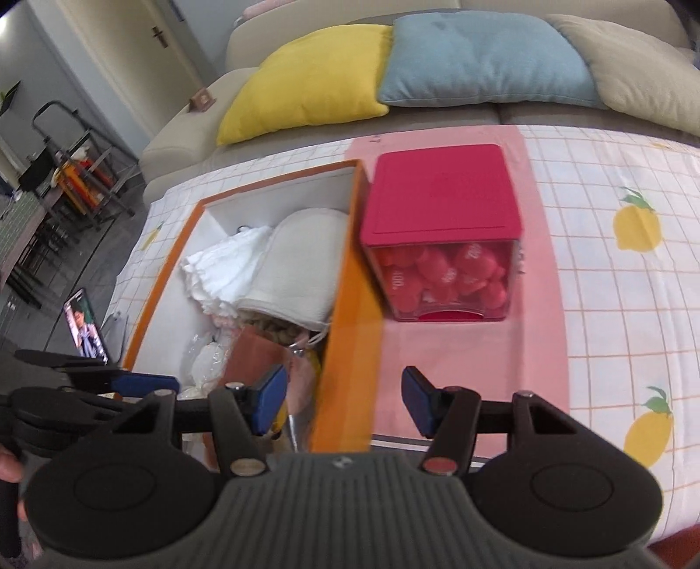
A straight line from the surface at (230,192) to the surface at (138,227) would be 179.5 centimetres long.
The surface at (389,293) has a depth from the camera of 28.8 centimetres.
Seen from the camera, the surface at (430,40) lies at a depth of 48.4 centimetres.
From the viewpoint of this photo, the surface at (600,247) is 28.4 centimetres away.
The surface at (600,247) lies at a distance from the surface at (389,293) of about 25.4 centimetres.
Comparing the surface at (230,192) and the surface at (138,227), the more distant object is the surface at (138,227).
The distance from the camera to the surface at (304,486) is 5.1 centimetres.
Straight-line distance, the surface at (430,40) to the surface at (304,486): 70.9 centimetres.
